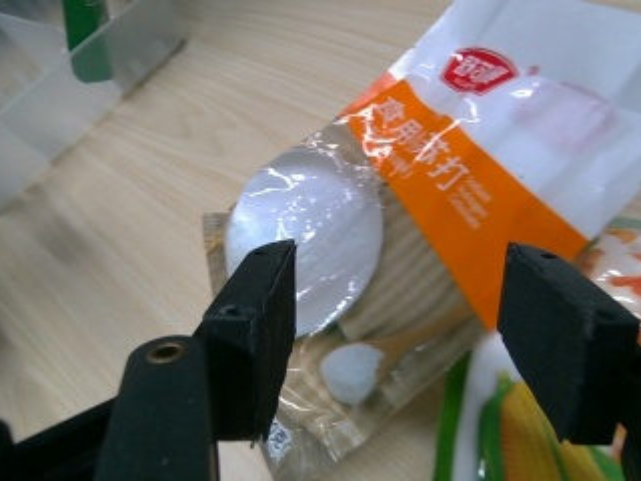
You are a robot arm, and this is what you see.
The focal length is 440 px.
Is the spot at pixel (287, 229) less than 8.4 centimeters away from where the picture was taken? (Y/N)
N

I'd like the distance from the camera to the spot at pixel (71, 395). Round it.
~23 centimeters

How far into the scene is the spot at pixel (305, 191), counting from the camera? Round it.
~19 centimeters

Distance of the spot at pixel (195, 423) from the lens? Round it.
~5 centimeters

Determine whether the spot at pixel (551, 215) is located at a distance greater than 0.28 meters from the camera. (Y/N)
N

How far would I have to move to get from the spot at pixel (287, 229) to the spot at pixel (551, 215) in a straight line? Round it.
~10 centimeters

